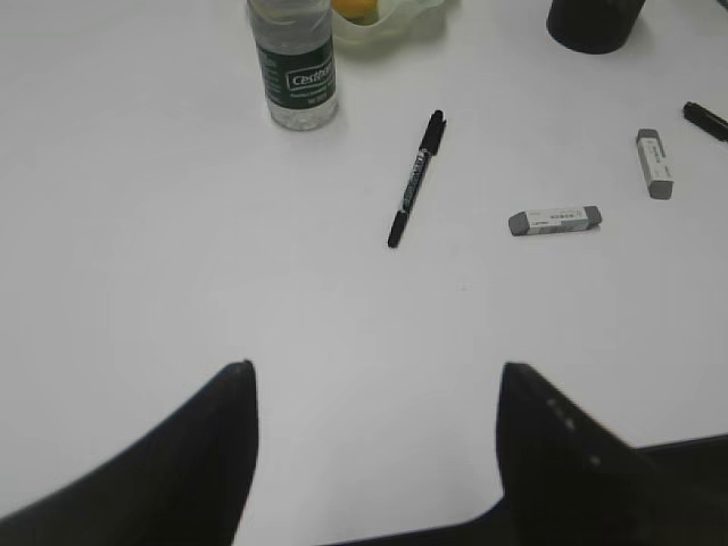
(1) In the gripper frame, what is the left/right and up/down move toward the bottle at pixel (291,29)?
Solution: 2.2 inches to the left, then 3.1 inches up
(2) Quick one: lateral offset from the jaws to the eraser at pixel (658,176)?
Solution: 8.7 inches to the right
(3) How far ahead along the tool axis is the eraser at pixel (658,176) from the TCP?
Solution: 12.8 inches
